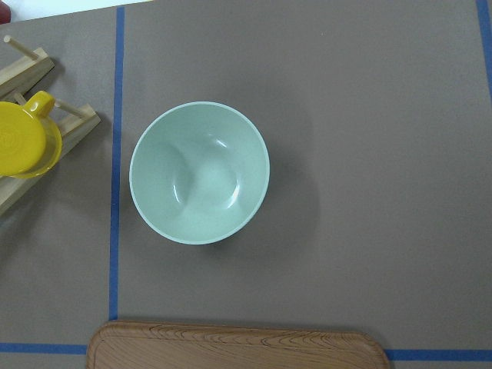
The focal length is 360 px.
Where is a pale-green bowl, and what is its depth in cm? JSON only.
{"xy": [201, 163], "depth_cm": 38.3}
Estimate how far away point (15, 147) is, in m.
0.322
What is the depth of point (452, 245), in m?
0.337
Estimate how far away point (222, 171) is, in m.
0.380
